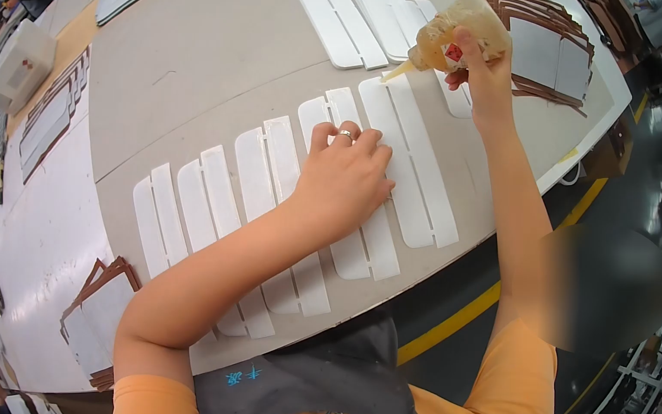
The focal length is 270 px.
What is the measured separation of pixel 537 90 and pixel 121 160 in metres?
0.67

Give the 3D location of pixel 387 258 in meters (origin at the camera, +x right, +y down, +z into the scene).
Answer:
(0.063, 0.057, 0.287)

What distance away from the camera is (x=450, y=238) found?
29.2 centimetres

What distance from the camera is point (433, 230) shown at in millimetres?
291

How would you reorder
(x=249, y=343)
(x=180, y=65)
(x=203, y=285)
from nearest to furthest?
(x=203, y=285) → (x=249, y=343) → (x=180, y=65)

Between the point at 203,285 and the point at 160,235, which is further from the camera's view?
the point at 160,235

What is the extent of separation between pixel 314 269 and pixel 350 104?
19.7 centimetres

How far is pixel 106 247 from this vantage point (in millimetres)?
274

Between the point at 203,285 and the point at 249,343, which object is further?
the point at 249,343

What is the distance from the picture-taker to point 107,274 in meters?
0.26

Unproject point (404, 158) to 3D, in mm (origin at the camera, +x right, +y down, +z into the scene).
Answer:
(86, -56, 299)

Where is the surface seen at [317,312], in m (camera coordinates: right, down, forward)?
(-0.014, 0.117, 0.279)

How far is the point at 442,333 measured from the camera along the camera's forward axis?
40.59 inches

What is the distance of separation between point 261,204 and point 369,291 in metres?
0.15

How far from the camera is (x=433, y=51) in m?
0.22

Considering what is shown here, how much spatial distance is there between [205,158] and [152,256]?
142mm

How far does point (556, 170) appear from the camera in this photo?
309mm

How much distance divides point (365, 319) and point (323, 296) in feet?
0.74

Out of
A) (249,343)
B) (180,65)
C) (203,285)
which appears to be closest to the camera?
(203,285)

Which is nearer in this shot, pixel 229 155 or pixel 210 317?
pixel 210 317

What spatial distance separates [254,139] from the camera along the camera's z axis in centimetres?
29.3

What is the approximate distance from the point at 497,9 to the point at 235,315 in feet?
2.00

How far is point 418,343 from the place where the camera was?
3.410 ft
